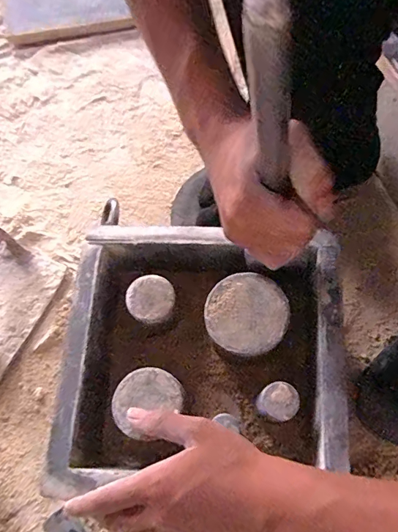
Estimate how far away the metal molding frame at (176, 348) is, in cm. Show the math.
Edges: (62, 356), (347, 356)
Actual span ≈ 26.6 cm
Apparent span = 347 - 62 = 285 px
Focal length ≈ 410 px
Distance from the camera = focal length * actual span / apparent span = 410 * 26.6 / 285 = 38.3 cm
